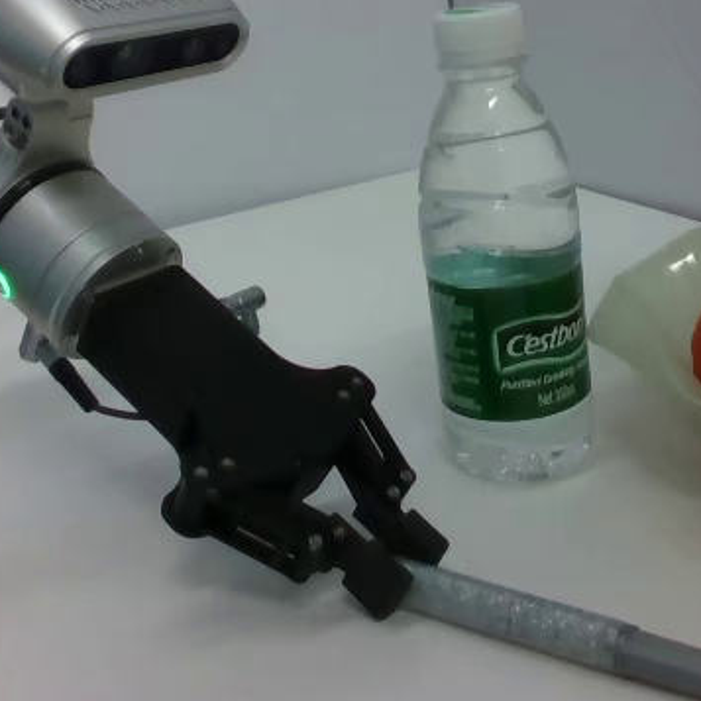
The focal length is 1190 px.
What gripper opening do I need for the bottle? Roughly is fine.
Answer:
Approx. 6 cm.
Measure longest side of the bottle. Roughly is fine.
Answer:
Approx. 17 cm.
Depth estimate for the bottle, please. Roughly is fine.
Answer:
Approx. 42 cm.
